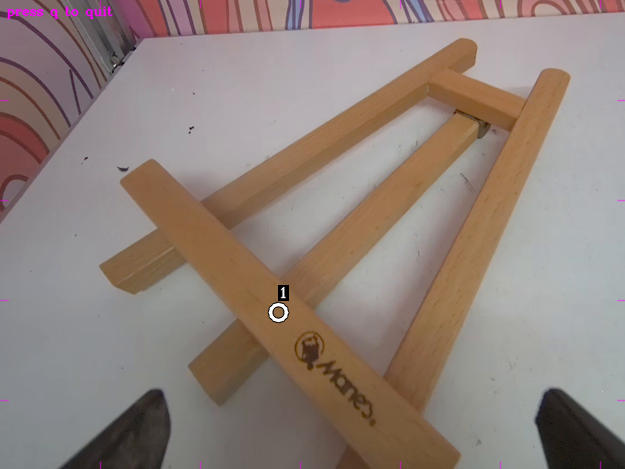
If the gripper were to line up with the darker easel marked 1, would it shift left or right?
Left, judging by the image.

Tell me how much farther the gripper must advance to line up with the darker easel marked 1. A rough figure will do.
Something like 5 centimeters.

